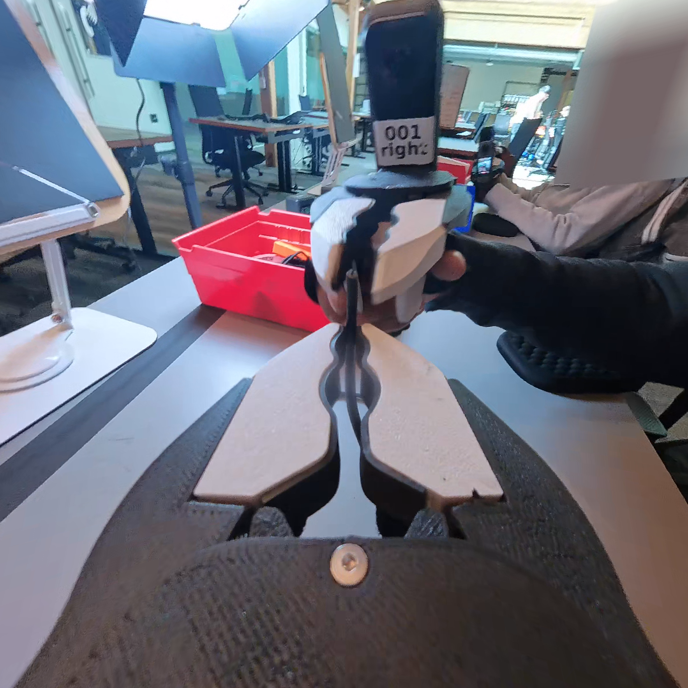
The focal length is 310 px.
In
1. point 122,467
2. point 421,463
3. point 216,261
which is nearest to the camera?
point 421,463

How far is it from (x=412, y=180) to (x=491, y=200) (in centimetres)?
95.1

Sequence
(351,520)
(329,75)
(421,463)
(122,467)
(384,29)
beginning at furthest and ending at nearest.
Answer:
(329,75)
(122,467)
(351,520)
(384,29)
(421,463)

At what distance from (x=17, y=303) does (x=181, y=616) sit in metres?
2.380

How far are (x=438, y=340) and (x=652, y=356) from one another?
0.237m

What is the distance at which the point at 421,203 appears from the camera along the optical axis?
0.178 meters

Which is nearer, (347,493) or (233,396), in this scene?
(233,396)

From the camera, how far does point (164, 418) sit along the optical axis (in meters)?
0.327

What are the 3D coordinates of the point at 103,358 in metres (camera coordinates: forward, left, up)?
(0.387, 0.290, -0.018)

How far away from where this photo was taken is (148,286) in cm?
54.1

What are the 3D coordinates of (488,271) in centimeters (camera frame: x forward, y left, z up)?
(28.2, -13.1, 6.5)

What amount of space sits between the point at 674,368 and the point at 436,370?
1.348 feet

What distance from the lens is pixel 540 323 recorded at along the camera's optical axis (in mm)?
318

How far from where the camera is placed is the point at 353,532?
0.250 meters

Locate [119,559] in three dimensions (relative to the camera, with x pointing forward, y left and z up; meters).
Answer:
(0.054, 0.038, -0.037)

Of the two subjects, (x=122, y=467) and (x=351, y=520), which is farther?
(x=122, y=467)

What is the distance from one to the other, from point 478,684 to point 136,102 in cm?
670.4

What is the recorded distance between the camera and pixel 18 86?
30.6cm

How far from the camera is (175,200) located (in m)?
3.447

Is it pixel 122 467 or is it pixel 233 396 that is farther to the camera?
pixel 122 467

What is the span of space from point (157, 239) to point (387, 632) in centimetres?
306.5

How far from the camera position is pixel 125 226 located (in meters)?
2.736

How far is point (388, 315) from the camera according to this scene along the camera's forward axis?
0.223 metres
